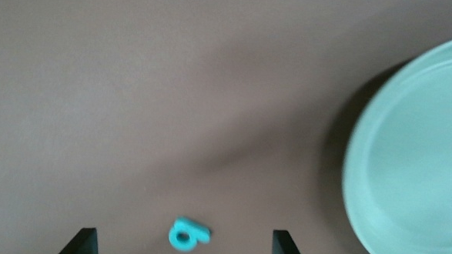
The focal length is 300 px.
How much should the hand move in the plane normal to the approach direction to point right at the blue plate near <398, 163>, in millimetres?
163 millimetres to the right, 23 millimetres up

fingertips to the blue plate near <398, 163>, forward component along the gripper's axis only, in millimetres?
approx. 72 millimetres

